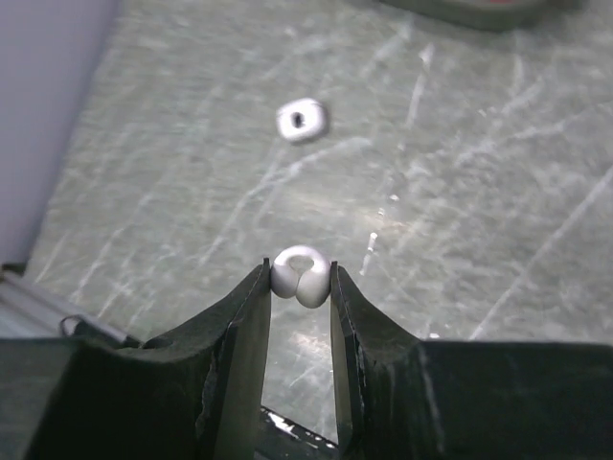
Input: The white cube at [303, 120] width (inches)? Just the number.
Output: 2.3
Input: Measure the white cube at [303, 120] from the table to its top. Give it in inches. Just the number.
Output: 1.0
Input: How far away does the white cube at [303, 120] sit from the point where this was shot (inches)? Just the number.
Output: 17.0
